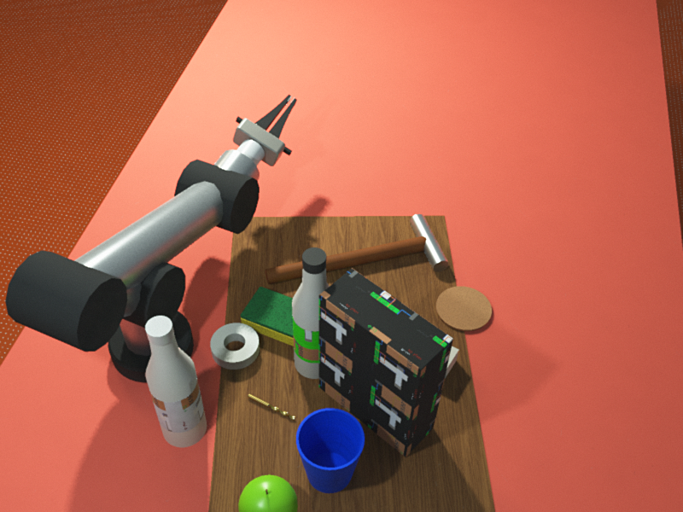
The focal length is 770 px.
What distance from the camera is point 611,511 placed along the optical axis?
98.3 cm

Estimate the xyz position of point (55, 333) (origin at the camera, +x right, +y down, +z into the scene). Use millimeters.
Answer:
(-320, 86, 857)

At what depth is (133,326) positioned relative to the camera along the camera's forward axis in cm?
103.4

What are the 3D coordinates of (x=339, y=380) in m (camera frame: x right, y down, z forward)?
(-0.003, 0.168, 1.034)

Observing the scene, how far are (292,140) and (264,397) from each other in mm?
567

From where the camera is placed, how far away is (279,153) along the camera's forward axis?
1.23 m

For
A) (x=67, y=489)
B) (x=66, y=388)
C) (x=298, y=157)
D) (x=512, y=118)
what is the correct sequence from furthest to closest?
(x=512, y=118) > (x=298, y=157) > (x=66, y=388) > (x=67, y=489)

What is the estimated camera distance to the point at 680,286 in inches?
48.82

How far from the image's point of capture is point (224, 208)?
3.731ft

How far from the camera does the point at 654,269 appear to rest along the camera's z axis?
1263 millimetres

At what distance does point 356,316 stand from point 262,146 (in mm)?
425

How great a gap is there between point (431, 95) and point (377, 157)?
0.752ft

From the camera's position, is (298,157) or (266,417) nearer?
(266,417)

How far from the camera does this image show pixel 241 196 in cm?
114.9

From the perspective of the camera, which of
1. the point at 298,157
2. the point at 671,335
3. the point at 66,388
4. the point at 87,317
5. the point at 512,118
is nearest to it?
the point at 87,317

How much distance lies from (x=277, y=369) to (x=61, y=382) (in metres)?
0.31

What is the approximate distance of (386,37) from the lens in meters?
1.71

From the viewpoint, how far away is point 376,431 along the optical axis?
1043 millimetres

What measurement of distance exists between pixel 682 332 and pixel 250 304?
2.176 ft

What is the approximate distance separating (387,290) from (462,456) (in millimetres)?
299

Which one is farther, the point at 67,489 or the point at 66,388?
the point at 66,388

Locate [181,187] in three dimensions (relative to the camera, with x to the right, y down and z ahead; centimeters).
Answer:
(-24.1, -10.4, 115.5)

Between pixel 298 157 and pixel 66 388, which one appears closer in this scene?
pixel 66 388
